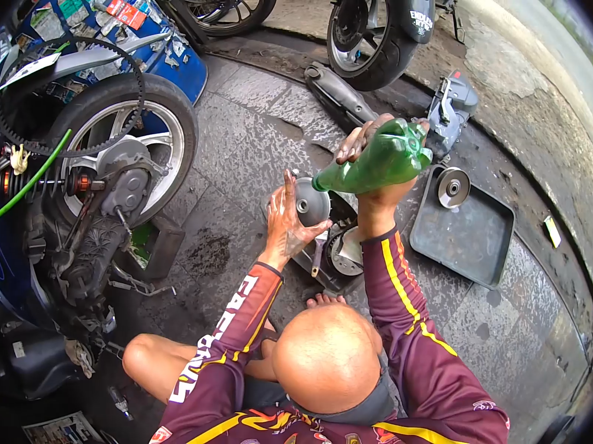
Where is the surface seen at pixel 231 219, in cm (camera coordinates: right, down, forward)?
(-20.7, -0.9, 71.1)

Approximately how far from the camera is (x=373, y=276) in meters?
0.288

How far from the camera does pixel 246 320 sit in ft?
1.181

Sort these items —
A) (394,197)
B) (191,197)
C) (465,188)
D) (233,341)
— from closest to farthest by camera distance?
(394,197)
(233,341)
(465,188)
(191,197)

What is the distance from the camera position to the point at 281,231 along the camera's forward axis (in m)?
0.412

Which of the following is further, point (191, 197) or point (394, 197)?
point (191, 197)

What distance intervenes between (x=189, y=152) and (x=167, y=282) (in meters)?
0.479

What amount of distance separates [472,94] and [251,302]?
96.1cm

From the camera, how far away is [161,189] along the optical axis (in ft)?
2.013

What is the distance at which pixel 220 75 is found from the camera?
818mm

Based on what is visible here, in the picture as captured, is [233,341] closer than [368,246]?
No

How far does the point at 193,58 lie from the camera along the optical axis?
2.363 ft

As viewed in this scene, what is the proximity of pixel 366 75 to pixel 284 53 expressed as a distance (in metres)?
0.495

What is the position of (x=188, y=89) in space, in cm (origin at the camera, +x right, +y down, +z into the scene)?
(-44.0, -54.1, 74.2)

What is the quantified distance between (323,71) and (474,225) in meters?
0.688

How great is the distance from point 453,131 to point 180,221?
0.966m

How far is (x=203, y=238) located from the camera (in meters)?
0.720

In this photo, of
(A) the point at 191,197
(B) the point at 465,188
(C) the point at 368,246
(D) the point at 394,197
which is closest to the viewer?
(D) the point at 394,197

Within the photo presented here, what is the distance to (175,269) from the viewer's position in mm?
726

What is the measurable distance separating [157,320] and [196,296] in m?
0.250

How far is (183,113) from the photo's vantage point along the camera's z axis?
0.472 metres

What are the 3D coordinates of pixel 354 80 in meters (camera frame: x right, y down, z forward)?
(0.179, -0.433, 0.588)
